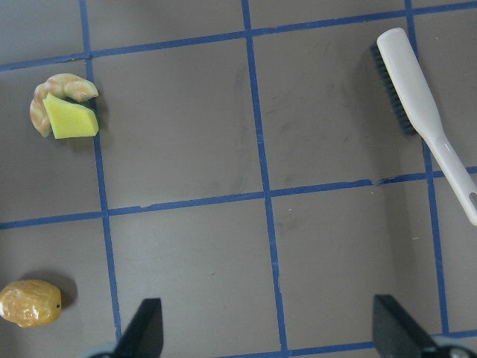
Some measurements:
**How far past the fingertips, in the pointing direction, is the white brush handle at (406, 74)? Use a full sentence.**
Along where the gripper points, the separation between its tips and the white brush handle at (406, 74) is 31.4 centimetres.

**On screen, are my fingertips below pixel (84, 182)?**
Yes.

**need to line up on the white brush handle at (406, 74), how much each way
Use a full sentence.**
Lining up the fingers on the white brush handle at (406, 74) means moving them 20.4 centimetres right and 16.5 centimetres up.

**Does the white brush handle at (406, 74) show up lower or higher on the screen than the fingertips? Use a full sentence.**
The white brush handle at (406, 74) is higher in the photo.

